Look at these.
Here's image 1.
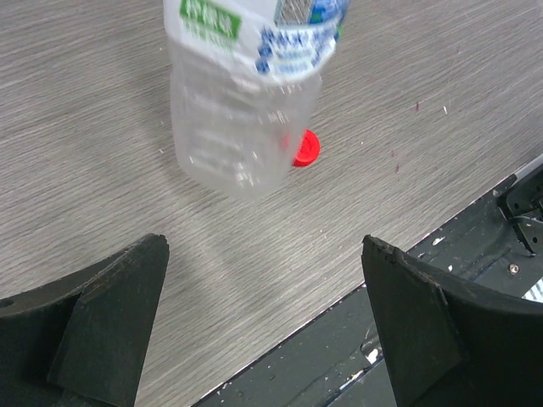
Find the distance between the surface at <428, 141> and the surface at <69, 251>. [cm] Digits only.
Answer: 32.5
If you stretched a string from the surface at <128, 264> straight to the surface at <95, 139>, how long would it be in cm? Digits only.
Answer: 16.9
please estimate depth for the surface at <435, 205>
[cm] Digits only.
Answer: 32.0
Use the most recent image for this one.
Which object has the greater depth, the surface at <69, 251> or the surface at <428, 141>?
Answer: surface at <428, 141>
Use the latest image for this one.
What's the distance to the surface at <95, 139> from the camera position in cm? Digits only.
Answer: 24.1
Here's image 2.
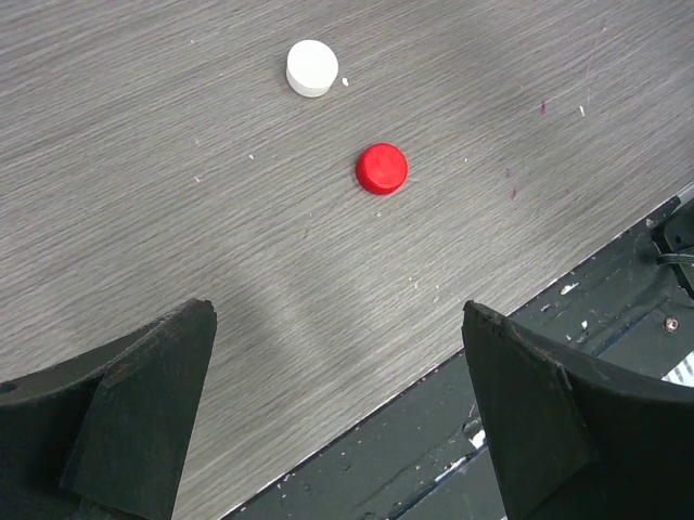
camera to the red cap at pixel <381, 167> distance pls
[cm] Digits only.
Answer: 26.4
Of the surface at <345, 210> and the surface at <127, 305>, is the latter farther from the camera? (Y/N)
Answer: N
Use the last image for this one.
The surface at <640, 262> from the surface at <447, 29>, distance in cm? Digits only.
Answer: 22.6
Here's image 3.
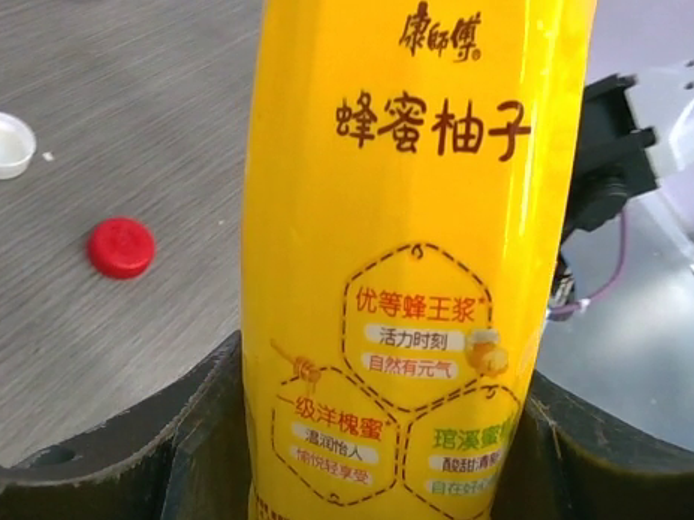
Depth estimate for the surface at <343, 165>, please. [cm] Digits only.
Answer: 8.0
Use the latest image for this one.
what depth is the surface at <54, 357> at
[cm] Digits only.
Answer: 27.8
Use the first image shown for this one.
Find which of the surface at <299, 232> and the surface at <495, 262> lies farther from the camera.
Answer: surface at <495, 262>
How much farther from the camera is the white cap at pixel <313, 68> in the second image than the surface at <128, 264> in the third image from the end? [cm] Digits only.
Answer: 14.9
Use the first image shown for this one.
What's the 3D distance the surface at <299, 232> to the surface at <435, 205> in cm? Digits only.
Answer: 14.5
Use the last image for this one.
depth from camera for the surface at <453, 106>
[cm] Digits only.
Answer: 7.5
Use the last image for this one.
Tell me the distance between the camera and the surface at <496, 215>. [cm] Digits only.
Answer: 7.8
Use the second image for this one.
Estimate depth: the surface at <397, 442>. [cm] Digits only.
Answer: 26.1
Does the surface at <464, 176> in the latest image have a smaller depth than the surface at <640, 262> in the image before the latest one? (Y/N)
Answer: Y
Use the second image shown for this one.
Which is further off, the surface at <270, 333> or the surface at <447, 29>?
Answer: surface at <447, 29>
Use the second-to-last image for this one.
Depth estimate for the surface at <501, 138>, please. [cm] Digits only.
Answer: 30.1
